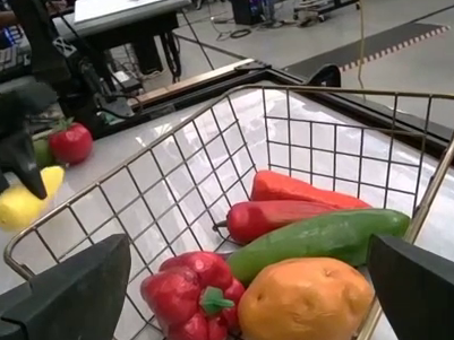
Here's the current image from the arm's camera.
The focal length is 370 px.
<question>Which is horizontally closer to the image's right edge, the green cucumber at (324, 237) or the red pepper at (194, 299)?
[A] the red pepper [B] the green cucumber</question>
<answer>[B]</answer>
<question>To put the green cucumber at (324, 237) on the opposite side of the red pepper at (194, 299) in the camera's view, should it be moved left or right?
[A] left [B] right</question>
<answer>[A]</answer>
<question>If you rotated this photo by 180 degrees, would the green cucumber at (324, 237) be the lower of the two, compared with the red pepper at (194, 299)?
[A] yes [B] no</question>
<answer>[A]</answer>
